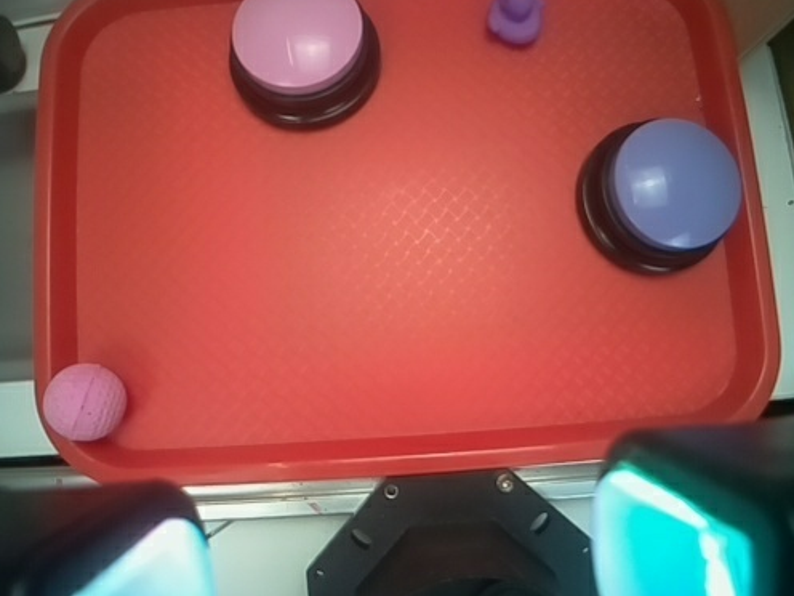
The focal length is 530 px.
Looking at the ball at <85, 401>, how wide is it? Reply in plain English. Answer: A grasp on the ball at <85, 401> requires a jaw opening of about 0.045 m.
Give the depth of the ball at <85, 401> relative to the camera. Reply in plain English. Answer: The image puts the ball at <85, 401> at a depth of 0.282 m.
